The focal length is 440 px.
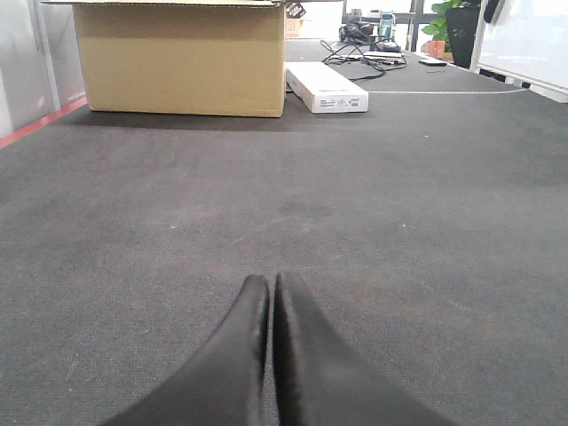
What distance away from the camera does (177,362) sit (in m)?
0.328

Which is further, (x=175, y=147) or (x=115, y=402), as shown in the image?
(x=175, y=147)

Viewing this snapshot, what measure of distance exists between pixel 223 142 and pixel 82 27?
0.419 m

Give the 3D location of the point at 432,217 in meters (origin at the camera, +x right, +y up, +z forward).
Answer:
(0.201, -0.031, 0.549)

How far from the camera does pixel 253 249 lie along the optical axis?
1.559 ft

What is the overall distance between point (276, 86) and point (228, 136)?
19.0 centimetres

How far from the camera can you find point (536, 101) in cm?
116.7

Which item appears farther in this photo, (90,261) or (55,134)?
(55,134)

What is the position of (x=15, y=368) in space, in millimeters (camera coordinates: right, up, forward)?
(-188, -128, 321)

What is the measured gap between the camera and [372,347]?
343 millimetres

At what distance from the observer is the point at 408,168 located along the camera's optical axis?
0.714 metres

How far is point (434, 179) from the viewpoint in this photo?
66.9cm

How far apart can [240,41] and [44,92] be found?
53.1 centimetres

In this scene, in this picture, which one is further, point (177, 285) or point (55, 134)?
point (55, 134)

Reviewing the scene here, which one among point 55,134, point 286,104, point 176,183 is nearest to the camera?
point 176,183

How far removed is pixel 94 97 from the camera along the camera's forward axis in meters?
1.010

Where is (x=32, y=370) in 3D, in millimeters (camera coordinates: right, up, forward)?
(-175, -129, 321)

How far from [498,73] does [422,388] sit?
1.508m

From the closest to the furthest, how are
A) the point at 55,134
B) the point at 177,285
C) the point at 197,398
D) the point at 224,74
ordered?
1. the point at 197,398
2. the point at 177,285
3. the point at 55,134
4. the point at 224,74

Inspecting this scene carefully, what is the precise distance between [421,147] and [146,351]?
63.5 cm

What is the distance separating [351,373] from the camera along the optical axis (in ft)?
0.237

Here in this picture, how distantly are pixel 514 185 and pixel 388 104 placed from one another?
0.545 meters

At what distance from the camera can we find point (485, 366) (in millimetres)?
328
